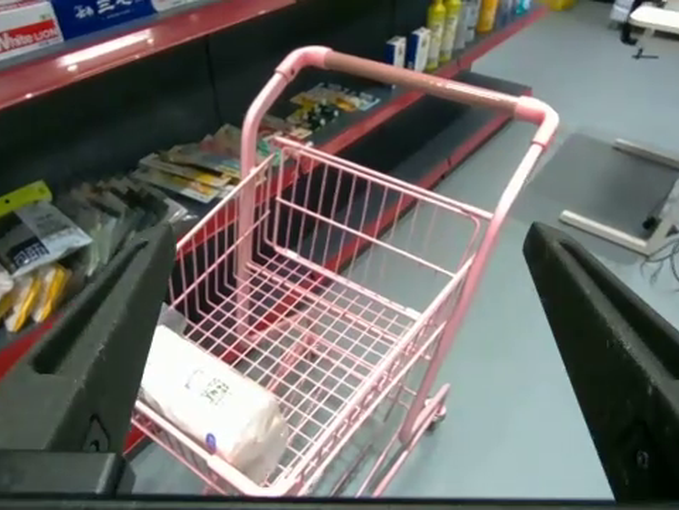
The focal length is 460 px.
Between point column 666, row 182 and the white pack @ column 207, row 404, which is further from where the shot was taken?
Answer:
point column 666, row 182
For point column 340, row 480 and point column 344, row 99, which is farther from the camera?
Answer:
point column 344, row 99
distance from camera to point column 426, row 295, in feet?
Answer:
about 5.3 ft
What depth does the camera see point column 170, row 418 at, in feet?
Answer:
about 1.5 ft
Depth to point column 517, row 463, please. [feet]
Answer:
about 3.9 ft
